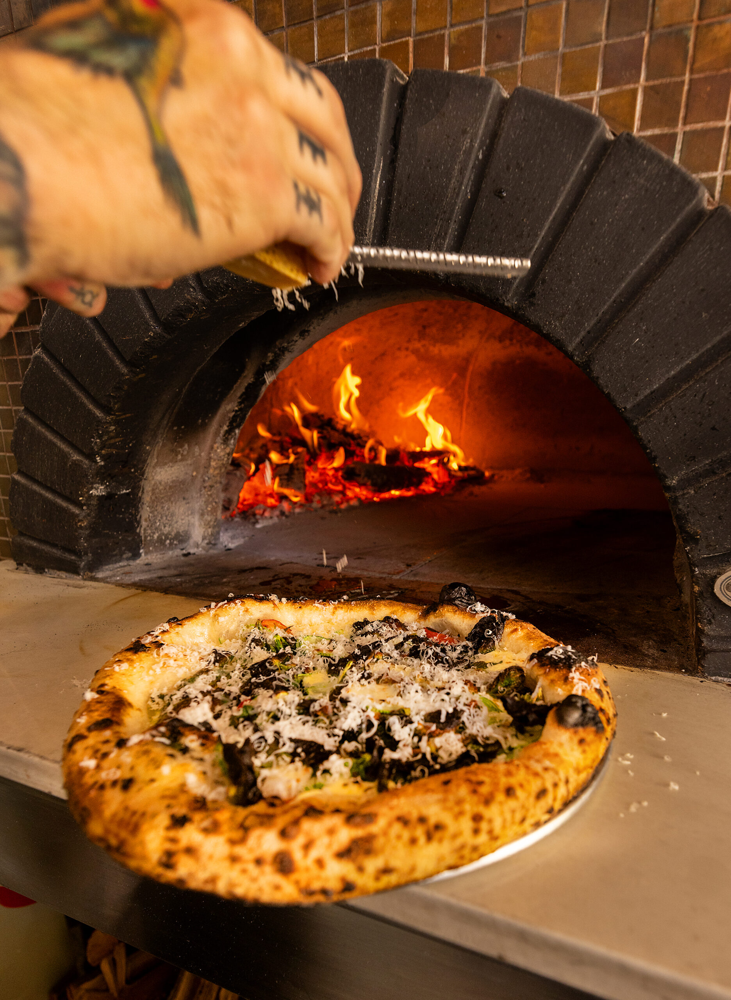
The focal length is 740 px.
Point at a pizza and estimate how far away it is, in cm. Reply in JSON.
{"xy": [331, 744], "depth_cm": 43.8}
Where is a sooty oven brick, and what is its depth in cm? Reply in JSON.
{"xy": [613, 244], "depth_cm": 58.7}
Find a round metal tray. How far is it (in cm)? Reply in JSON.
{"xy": [533, 834], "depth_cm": 40.6}
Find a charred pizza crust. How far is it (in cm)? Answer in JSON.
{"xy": [315, 824], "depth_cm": 37.0}
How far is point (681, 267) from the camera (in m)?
0.565
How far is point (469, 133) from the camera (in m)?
0.629
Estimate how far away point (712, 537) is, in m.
0.586
